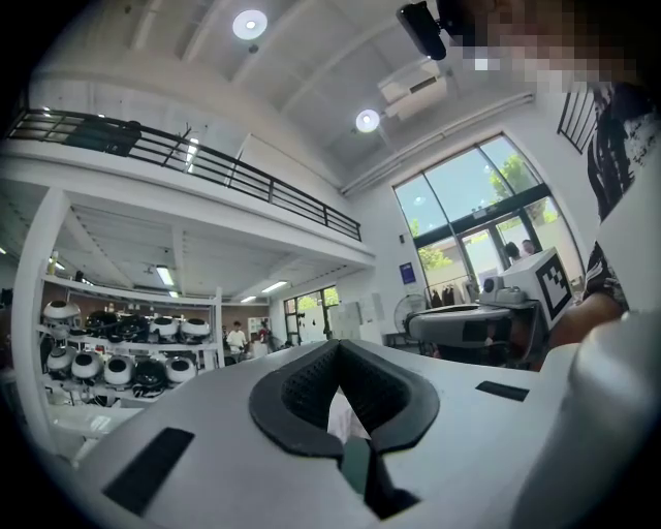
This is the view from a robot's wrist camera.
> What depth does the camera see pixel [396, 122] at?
3.37 metres.
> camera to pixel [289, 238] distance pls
2.30 metres.
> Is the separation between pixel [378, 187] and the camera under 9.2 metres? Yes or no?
Yes.
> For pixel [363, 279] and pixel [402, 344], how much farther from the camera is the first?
1.13 metres.
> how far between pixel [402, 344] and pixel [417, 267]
1.90 metres.
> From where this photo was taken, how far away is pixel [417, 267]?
3.53 metres.
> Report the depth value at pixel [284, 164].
3.28 metres.
